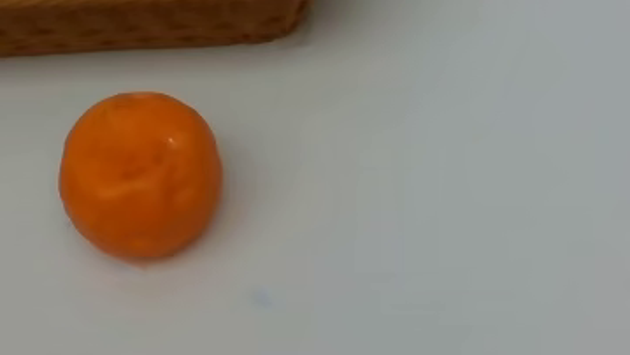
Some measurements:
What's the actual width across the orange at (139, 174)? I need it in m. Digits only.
0.069
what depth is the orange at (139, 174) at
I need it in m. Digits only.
0.445
